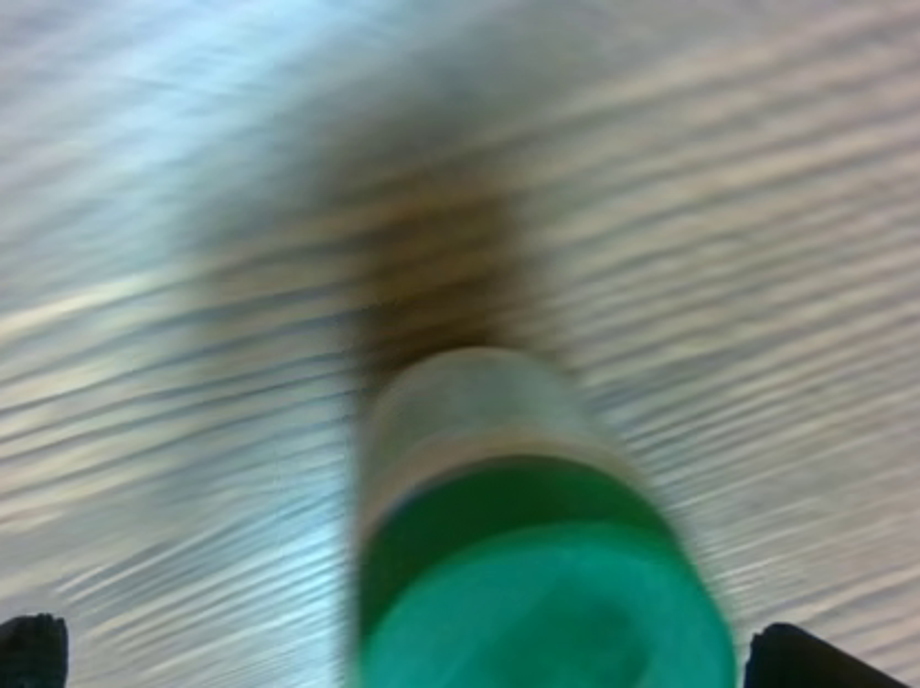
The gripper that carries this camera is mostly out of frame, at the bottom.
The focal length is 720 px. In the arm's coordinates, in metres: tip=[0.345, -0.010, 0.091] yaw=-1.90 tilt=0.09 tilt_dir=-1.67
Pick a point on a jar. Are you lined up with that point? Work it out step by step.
Jar: pixel (537, 618)
Spot straight below the gripper: (402, 607)
Error right in the image: about 0.019 m
Error up in the image: about -0.001 m
Image right, in the arm's axes = (cos(yaw), sin(yaw)) = (cos(-1.90), sin(-1.90)) = (-0.323, -0.946)
Image up, in the arm's axes = (-sin(yaw), cos(yaw)) = (0.946, -0.323)
Move = error right * image right + error up * image up = 0.019 * (-0.323, -0.946) + (-0.001) * (0.946, -0.323) = (-0.007, -0.018) m
Target = tip + move = (0.345, -0.010) + (-0.007, -0.018) = (0.338, -0.028) m
Distance to move = sqrt((-0.007)^2 + (-0.018)^2) = 0.019 m
Lined up (within 0.02 m)? 0.019 < 0.02, so yes
